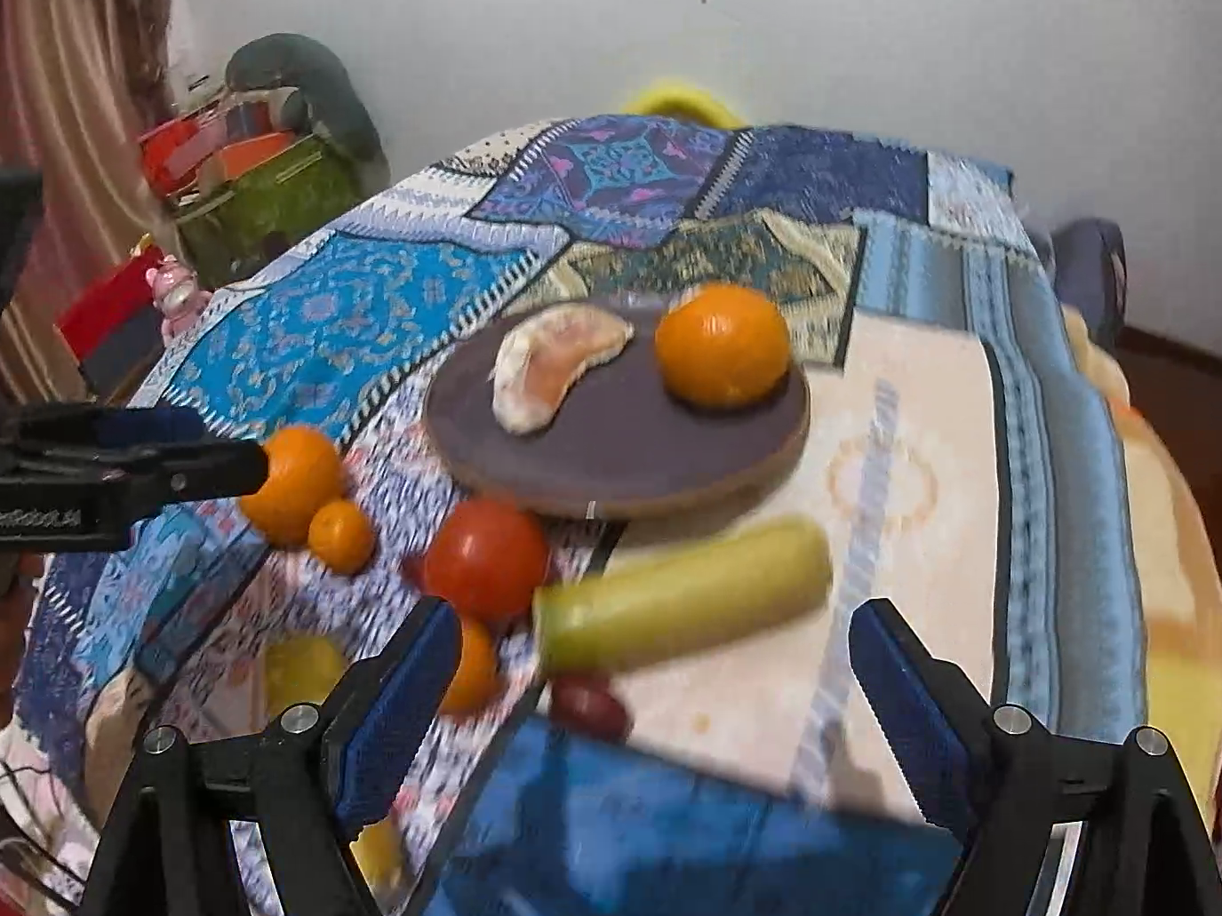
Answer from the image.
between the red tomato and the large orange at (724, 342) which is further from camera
For the red tomato versus the large orange at (724, 342), the deeper object is the large orange.
